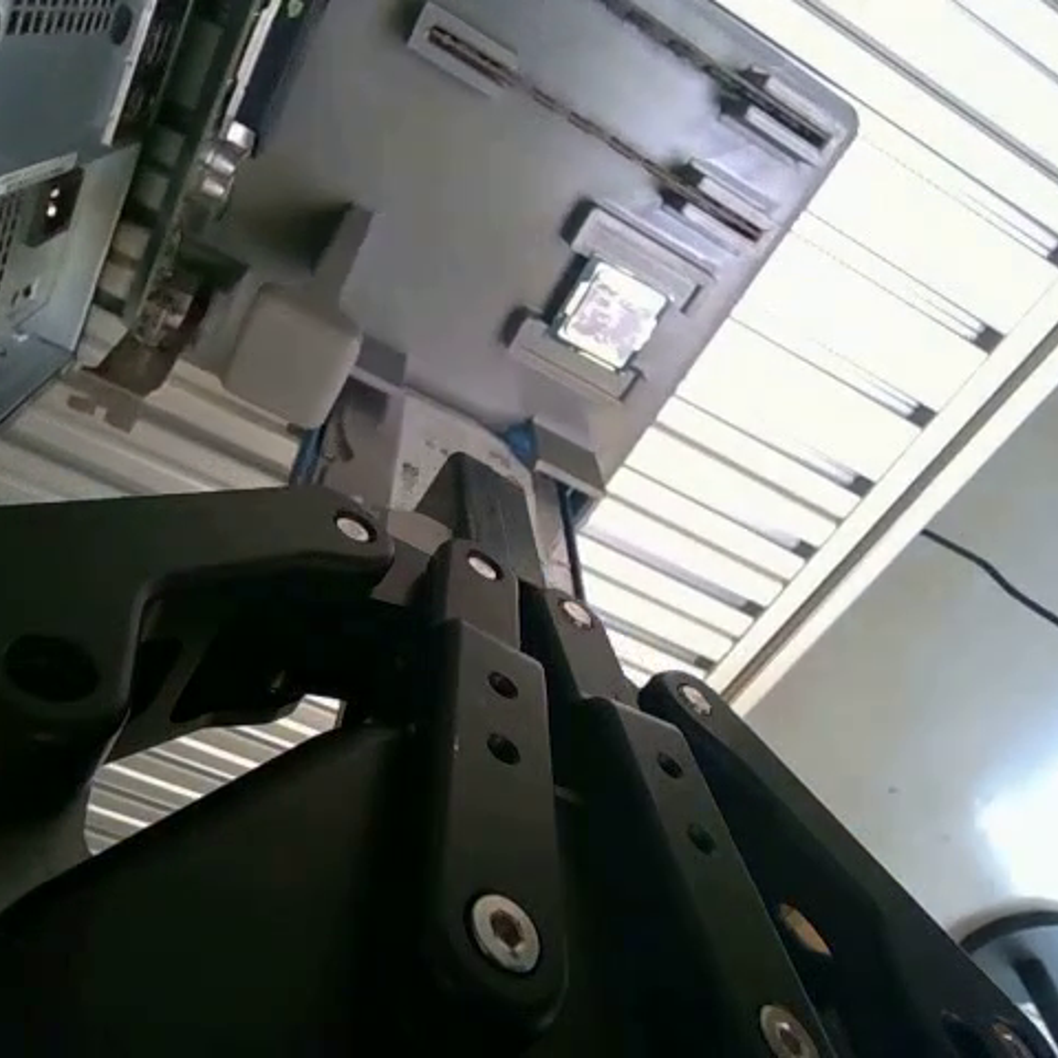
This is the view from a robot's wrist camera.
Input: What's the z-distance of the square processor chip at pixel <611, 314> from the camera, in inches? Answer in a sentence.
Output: The camera sees the square processor chip at pixel <611, 314> at a depth of 13.3 inches.
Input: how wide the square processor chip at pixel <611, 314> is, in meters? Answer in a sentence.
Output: From the image, the width of the square processor chip at pixel <611, 314> is estimated at 0.035 meters.
